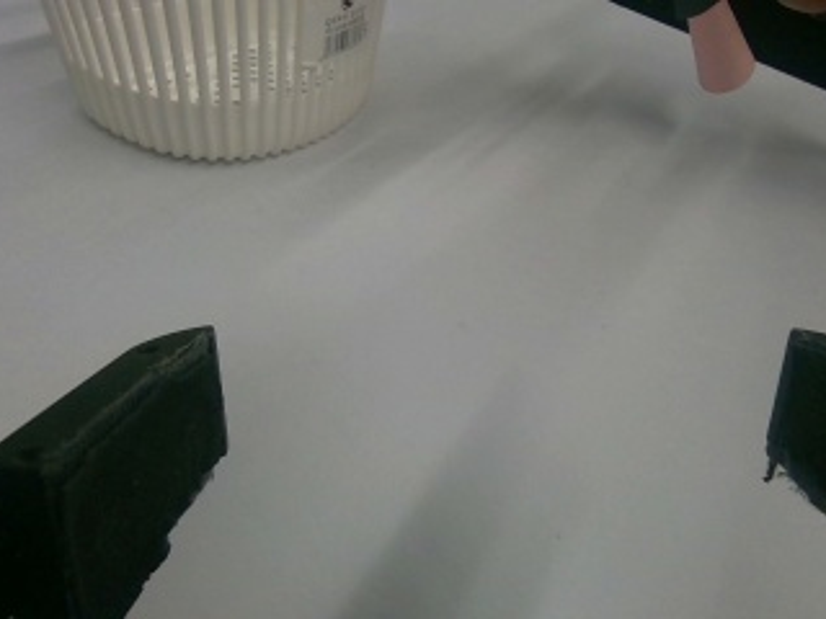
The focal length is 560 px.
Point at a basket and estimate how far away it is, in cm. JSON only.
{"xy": [215, 70], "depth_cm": 22.0}
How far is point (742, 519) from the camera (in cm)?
19.5
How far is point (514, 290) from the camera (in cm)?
24.8
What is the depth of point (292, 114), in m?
0.25
